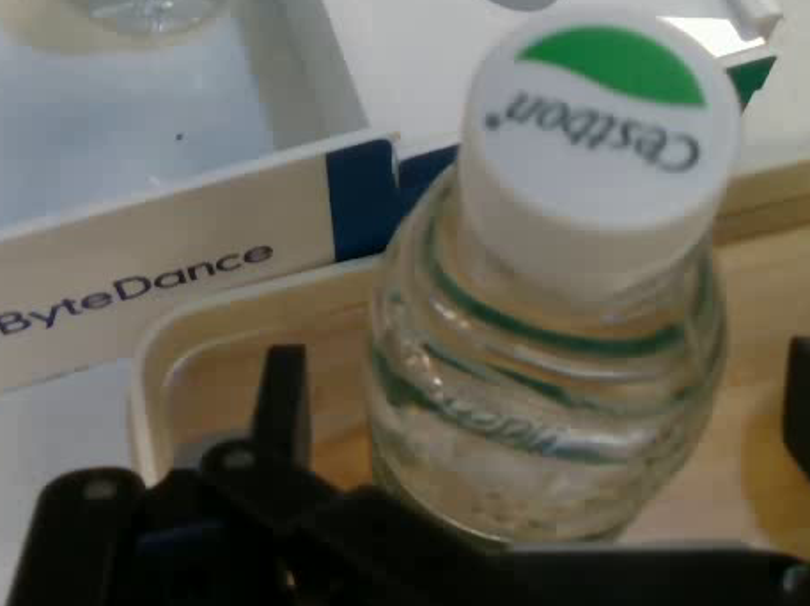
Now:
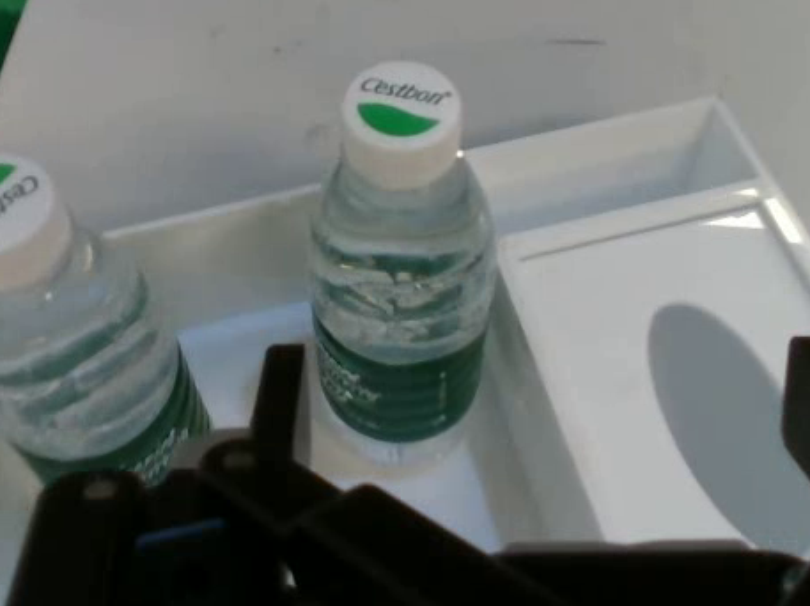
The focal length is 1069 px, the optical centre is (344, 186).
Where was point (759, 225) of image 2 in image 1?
out of view
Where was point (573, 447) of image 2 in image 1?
out of view
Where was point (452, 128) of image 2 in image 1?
out of view
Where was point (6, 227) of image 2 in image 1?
out of view
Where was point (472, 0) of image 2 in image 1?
out of view
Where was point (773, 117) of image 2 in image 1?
out of view
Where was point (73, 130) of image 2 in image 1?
out of view
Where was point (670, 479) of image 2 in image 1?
out of view
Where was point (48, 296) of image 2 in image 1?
out of view
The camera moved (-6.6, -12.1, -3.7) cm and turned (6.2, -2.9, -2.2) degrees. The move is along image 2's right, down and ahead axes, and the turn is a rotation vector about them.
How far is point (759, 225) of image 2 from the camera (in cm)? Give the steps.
Match in image 1: out of view, so can't triangulate
Depth by eye ≈ 38.0 cm
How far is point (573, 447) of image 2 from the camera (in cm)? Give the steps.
Match in image 1: out of view, so can't triangulate
Depth by eye ≈ 33.6 cm
